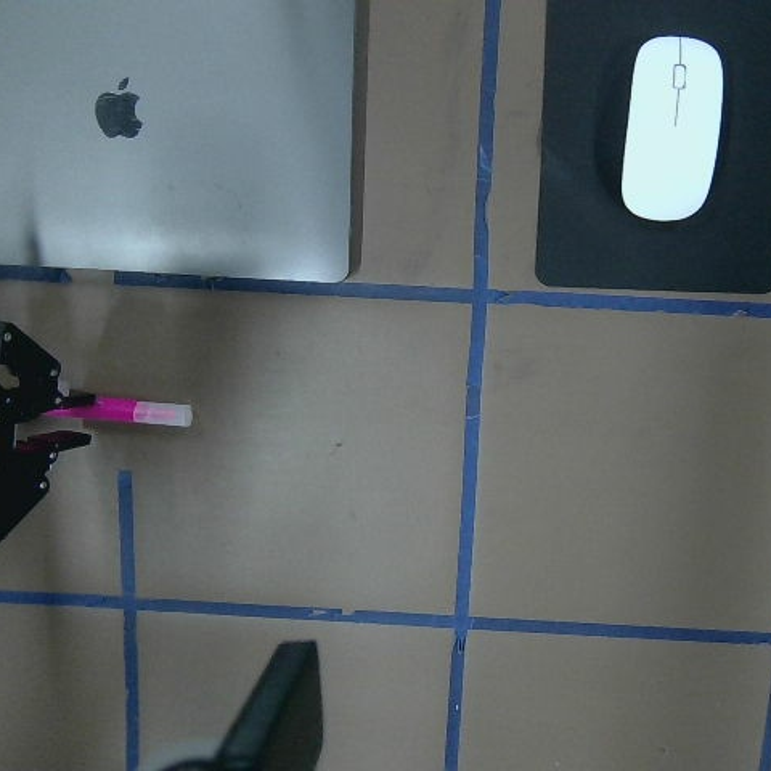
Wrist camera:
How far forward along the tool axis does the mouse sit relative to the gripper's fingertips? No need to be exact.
around 33 centimeters

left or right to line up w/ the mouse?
right

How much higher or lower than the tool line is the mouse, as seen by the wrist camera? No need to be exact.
up: 19 centimeters

